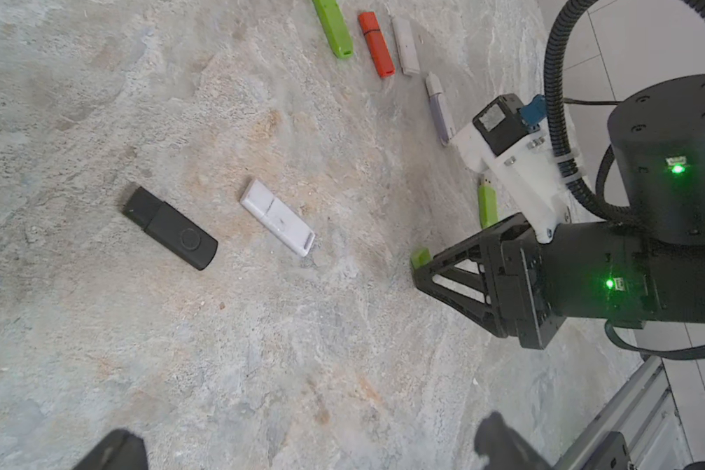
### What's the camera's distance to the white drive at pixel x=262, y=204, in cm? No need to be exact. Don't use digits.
twenty-nine centimetres

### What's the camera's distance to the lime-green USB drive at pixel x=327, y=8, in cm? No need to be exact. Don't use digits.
thirty-seven centimetres

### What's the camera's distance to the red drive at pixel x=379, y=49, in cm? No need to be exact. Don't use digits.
forty centimetres

